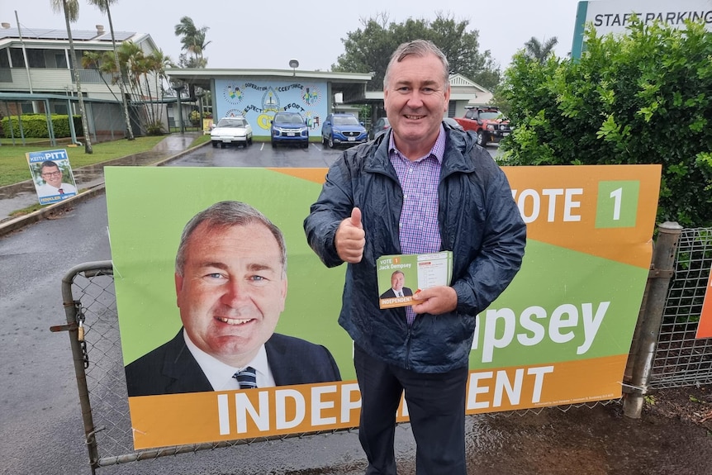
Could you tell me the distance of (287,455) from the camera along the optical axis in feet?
8.64

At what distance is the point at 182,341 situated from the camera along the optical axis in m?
2.25

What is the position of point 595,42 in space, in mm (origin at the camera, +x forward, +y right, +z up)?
(3420, 1839, 1499)

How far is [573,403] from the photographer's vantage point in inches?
114

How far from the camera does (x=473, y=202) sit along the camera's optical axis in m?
1.66

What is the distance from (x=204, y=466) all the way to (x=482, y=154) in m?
2.26

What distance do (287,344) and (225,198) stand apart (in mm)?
840

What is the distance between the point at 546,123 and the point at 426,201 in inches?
98.1

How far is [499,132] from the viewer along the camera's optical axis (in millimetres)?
21031

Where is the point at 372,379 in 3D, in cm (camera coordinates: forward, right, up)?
(196, 7, -63)

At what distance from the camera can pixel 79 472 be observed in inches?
96.7

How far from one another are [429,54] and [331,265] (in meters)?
0.86

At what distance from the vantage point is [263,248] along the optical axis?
2.21m

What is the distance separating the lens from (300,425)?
2.52 m

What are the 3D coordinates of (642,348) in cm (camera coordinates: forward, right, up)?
(282, 182, -70)

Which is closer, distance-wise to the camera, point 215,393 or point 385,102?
point 385,102

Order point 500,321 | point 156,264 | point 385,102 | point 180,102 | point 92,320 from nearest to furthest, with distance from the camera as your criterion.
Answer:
point 385,102
point 156,264
point 500,321
point 92,320
point 180,102

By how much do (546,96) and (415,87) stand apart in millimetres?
2591

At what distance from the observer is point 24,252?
6.31 metres

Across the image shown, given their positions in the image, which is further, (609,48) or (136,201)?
(609,48)

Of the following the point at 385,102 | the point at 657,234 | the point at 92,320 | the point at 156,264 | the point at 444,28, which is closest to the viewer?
the point at 385,102

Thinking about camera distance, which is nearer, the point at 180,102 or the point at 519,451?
the point at 519,451

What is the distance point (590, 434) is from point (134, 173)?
9.88 feet
